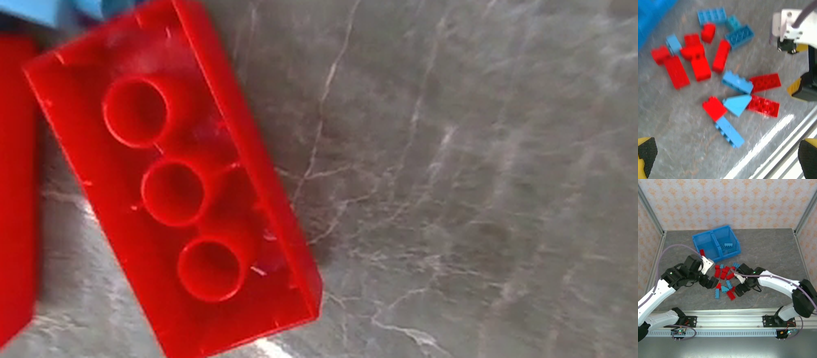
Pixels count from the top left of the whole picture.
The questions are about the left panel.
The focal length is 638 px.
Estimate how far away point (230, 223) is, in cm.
12.4
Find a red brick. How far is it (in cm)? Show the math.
Pixel: (174, 199)
Endpoints: (107, 25), (256, 340)
Apparent size = sqrt((256 - 107)**2 + (340 - 25)**2) = 348 px
True size ~ 6.3 cm
Depth = focal length * true size / apparent size = 638 * 6.3 / 348 = 11.6 cm
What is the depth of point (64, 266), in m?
0.148
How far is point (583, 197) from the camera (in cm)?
13.0
